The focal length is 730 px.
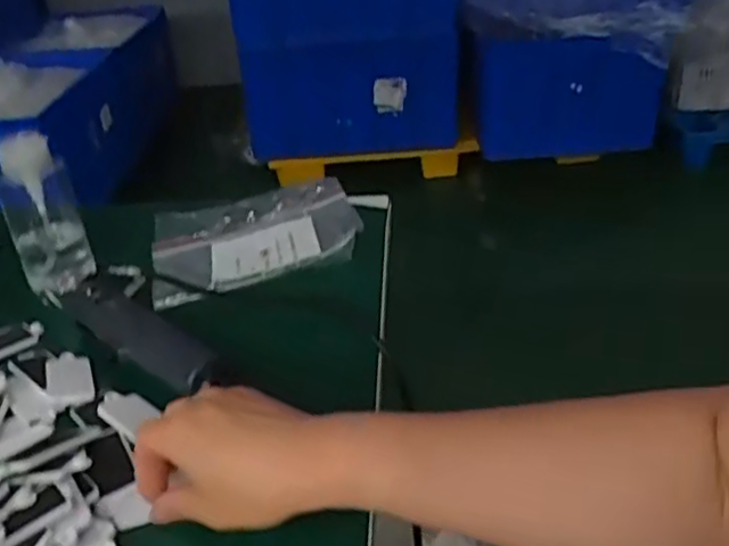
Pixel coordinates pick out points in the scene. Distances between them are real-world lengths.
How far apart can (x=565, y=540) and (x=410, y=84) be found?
188.8 cm

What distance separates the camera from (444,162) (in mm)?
2284

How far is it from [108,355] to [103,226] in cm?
24.5

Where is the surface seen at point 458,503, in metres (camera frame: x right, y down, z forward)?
(0.048, 0.117, 0.373)

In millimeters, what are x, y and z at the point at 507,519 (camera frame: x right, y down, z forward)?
(73, 125, 374)

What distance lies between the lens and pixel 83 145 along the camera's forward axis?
1.847 meters

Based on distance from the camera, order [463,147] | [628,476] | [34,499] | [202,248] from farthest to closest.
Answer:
[463,147] > [202,248] > [34,499] > [628,476]

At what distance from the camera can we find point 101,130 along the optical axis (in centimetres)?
211.7

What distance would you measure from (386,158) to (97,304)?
177.8 centimetres

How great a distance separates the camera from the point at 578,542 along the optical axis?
0.373m

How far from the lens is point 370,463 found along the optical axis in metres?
0.371

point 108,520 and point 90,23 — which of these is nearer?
point 108,520

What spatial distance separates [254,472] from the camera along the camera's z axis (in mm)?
375

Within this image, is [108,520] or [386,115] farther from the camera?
[386,115]

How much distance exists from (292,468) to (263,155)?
2.056 m

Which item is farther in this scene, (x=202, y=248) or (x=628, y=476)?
(x=202, y=248)

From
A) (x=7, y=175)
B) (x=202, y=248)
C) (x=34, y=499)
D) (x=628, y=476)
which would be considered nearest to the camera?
(x=628, y=476)

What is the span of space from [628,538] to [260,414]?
0.196 metres

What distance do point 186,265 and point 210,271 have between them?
2.7 centimetres

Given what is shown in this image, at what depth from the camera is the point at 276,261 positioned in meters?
0.646

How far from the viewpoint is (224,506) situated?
0.378 meters

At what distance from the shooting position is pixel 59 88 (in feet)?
6.181

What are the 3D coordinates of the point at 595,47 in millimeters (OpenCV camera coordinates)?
(596, -586, 1913)
